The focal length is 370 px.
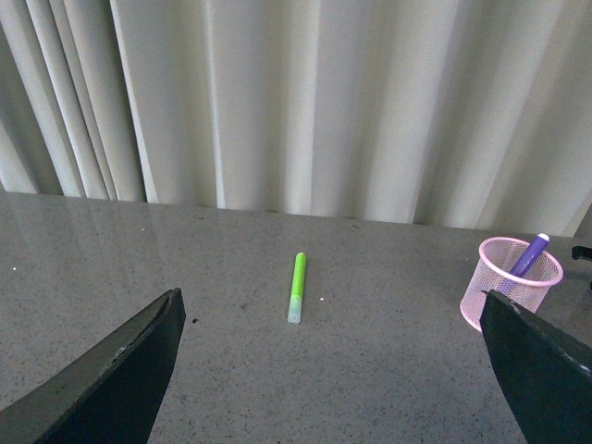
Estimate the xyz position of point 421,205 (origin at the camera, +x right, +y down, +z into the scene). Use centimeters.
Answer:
(23.4, -4.0, 68.5)

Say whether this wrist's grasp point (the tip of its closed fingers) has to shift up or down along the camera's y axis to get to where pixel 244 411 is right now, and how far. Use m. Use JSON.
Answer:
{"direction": "down", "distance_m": 0.155}

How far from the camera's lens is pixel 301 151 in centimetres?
62.0

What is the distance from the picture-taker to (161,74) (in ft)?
1.88

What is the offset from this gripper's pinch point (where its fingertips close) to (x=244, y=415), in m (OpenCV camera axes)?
(-0.057, 0.158, 0.247)

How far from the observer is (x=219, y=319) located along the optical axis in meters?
0.45

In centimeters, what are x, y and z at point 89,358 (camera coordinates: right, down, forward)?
(-4.0, 2.6, 7.1)

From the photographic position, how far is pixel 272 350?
416 millimetres

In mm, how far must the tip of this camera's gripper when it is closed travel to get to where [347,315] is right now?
382

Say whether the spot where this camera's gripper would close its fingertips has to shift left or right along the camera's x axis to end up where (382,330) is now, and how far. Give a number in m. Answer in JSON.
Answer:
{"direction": "right", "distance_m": 0.097}

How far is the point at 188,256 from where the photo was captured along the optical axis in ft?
1.85

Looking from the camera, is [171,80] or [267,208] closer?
[171,80]

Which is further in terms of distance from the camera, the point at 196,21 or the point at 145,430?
the point at 196,21

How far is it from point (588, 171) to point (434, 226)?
254 millimetres

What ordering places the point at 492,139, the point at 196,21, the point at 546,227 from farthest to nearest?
the point at 546,227, the point at 492,139, the point at 196,21

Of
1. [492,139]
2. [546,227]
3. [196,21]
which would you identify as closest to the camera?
[196,21]

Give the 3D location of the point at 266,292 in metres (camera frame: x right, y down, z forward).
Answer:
(-0.039, 0.088, 0.499)

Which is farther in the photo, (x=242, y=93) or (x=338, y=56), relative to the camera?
(x=242, y=93)

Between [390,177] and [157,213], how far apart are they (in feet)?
1.39

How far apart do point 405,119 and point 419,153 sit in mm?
59

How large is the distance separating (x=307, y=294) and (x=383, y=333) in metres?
0.11

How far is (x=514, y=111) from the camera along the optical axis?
1.800ft

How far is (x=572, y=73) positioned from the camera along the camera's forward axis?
555mm

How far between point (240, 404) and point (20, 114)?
64.1 centimetres

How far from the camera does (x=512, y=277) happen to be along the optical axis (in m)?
0.40

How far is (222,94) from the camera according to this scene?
0.57m

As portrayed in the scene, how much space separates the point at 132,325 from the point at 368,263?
0.51 meters
